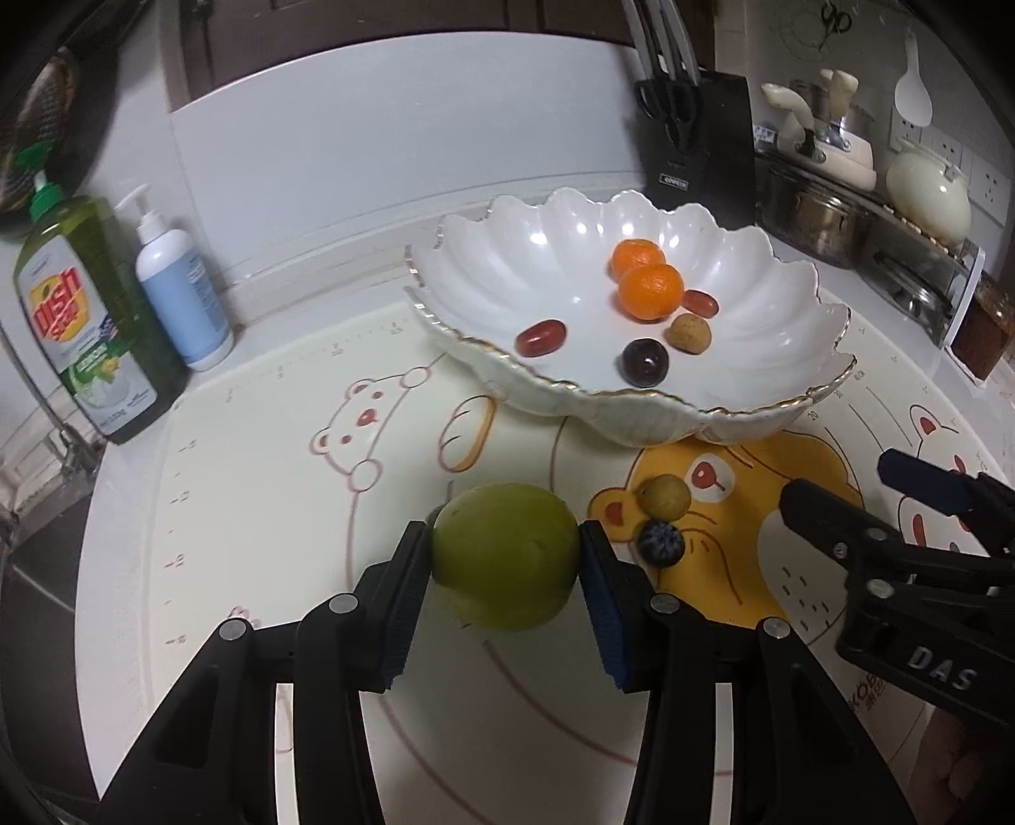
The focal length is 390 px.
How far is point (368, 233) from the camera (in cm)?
34.0
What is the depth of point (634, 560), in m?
0.16
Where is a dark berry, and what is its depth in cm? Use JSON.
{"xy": [660, 542], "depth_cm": 14.8}
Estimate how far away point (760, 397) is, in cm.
19.4
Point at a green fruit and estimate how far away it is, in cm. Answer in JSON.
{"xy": [505, 542], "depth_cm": 10.0}
